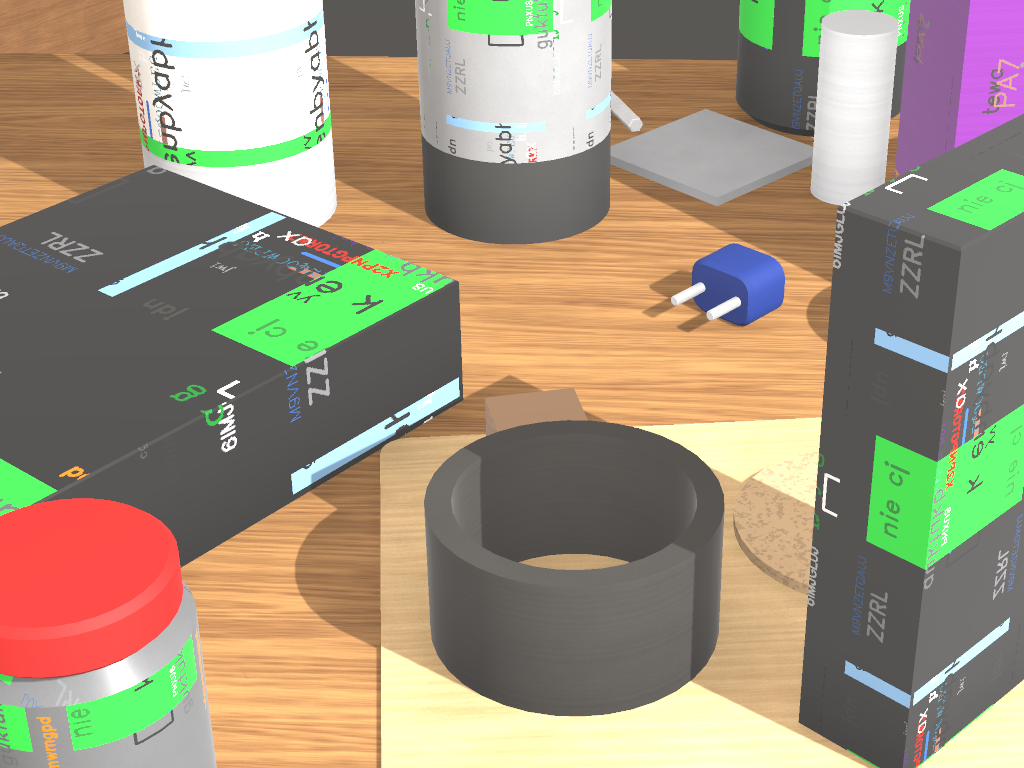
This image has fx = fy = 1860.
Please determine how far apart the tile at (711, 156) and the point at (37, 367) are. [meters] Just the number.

0.392

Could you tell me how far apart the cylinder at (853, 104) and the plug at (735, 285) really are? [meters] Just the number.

0.137

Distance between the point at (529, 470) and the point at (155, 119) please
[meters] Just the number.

0.309

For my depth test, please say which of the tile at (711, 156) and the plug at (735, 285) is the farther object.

tile

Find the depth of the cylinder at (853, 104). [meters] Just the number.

0.850

